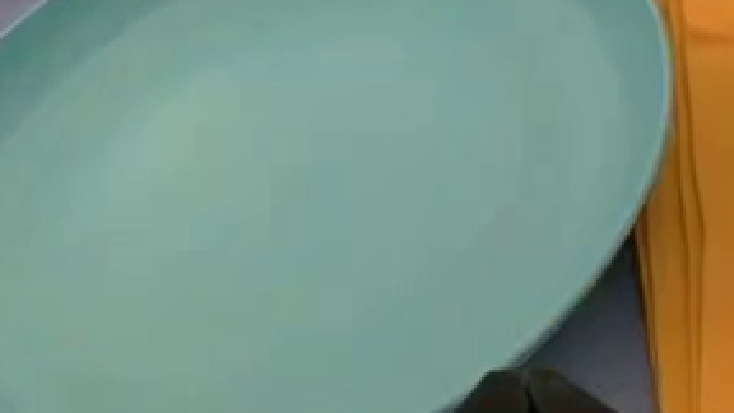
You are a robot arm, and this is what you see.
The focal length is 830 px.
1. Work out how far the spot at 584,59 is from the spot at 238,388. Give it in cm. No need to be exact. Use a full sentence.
The segment joining the spot at 584,59 and the spot at 238,388 has a length of 14 centimeters.
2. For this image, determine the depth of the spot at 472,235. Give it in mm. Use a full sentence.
The spot at 472,235 is at a depth of 234 millimeters.
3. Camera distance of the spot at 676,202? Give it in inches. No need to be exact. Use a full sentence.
Looking through the camera, the spot at 676,202 is about 9 inches away.
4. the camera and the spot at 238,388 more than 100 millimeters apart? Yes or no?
Yes
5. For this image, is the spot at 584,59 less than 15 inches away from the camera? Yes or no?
Yes
